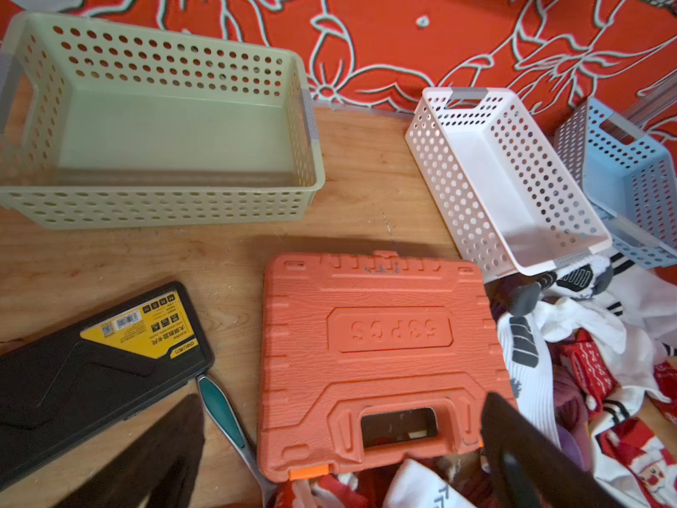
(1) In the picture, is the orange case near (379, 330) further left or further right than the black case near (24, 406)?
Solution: Right
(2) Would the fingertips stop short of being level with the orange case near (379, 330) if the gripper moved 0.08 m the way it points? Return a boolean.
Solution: True
